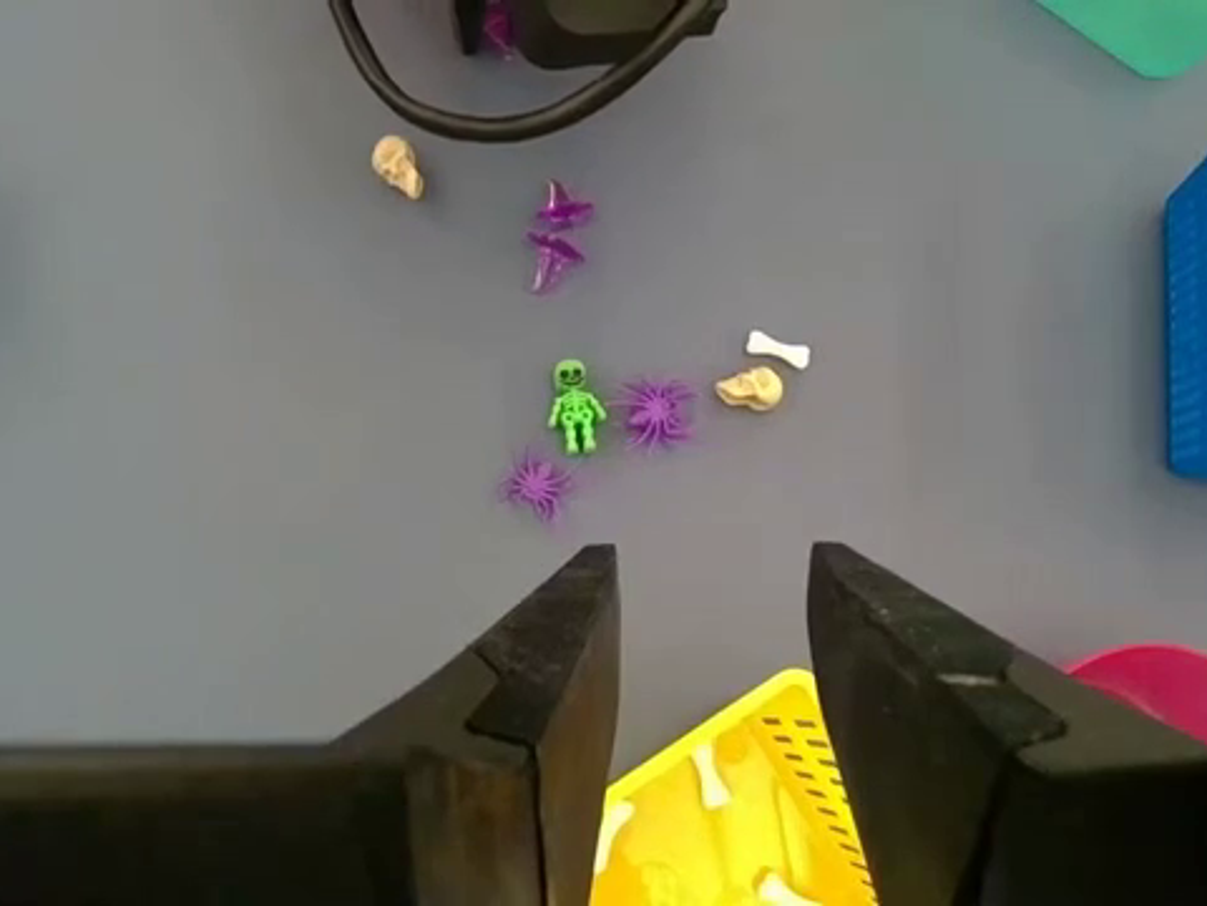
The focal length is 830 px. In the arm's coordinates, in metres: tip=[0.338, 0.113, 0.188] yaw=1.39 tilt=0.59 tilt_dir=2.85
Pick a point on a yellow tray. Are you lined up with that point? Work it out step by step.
Yellow tray: pixel (733, 794)
Going straight down, the gripper lands at: (632, 621)
Error right in the image: about 0.036 m
Error up in the image: about -0.059 m
Image right, in the arm's axes = (cos(yaw), sin(yaw)) = (cos(1.39), sin(1.39)) = (0.180, 0.984)
Image up, in the arm's axes = (-sin(yaw), cos(yaw)) = (-0.984, 0.180)
Move = error right * image right + error up * image up = 0.036 * (0.180, 0.984) + (-0.059) * (-0.984, 0.180) = (0.065, 0.025) m
New position = tip + move = (0.338, 0.113) + (0.065, 0.025) = (0.403, 0.138) m
Length of the move = sqrt(0.065^2 + 0.025^2) = 0.070 m
Lined up (within 0.02 m)? 0.070 >= 0.02, so no
